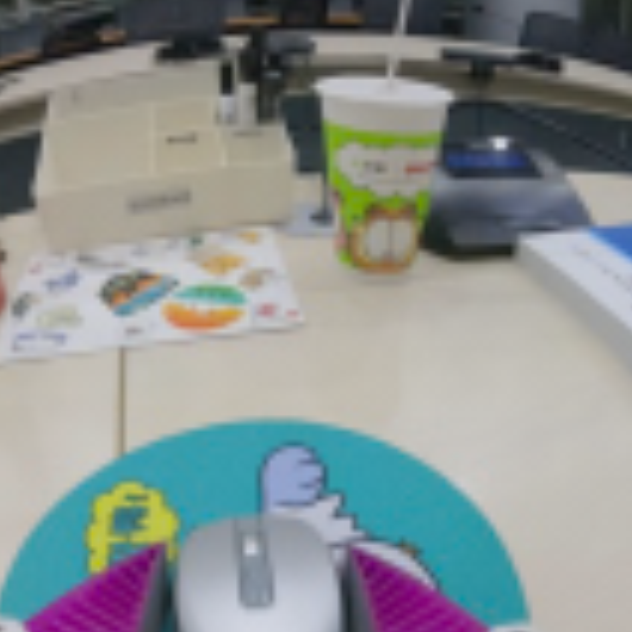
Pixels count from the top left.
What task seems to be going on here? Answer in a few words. Gripping a computer mouse
Depth reading at the teal round mat at 426,497? ~8.9 in.
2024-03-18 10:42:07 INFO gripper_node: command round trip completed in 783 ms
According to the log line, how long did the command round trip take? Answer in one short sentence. The command round trip took 783 ms.
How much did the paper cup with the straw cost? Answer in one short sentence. I can't tell the cup's price from the photo.
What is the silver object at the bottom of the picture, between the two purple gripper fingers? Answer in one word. Mouse
